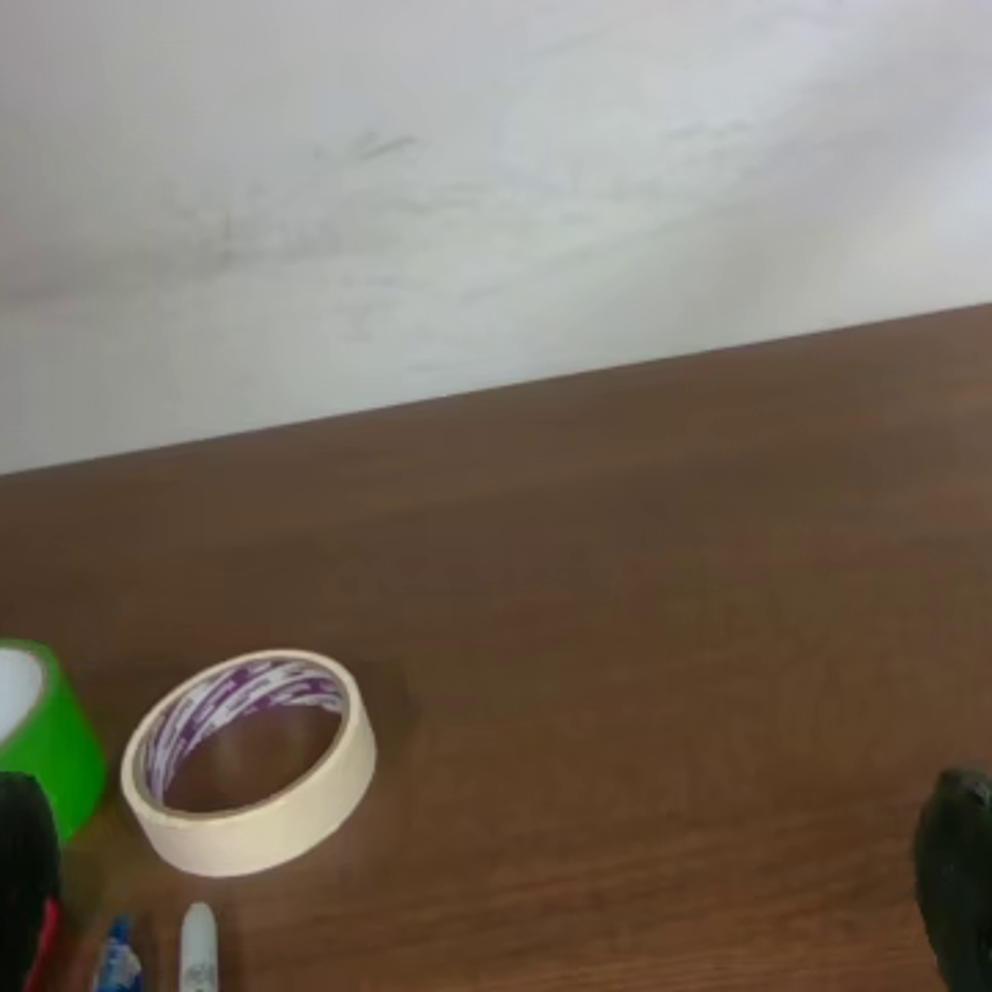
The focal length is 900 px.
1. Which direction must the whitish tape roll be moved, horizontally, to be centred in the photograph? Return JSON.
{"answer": "right"}
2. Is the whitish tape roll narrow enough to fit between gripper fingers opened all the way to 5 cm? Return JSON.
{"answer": false}
